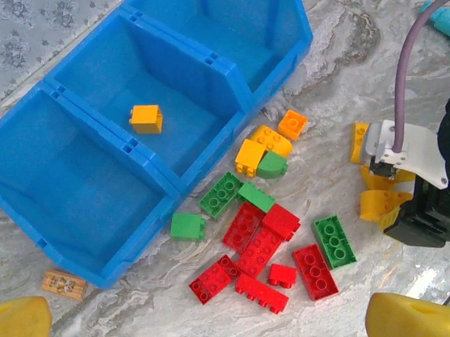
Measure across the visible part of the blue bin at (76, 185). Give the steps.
True span ≈ 25.0 cm
Edges: (85, 38), (213, 166)
Span in the image = √((213 − 85)² + (166 − 38)²) = 181 px
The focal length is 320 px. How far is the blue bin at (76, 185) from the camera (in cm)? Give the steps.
Distance = focal length × true span / span in the image = 320 × 25.0 / 181 = 44.2 cm
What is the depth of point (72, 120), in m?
0.471
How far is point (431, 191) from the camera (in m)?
0.305
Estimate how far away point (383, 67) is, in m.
0.498
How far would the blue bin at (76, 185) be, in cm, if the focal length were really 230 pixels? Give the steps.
Distance = focal length × true span / span in the image = 230 × 25.0 / 181 = 31.8 cm
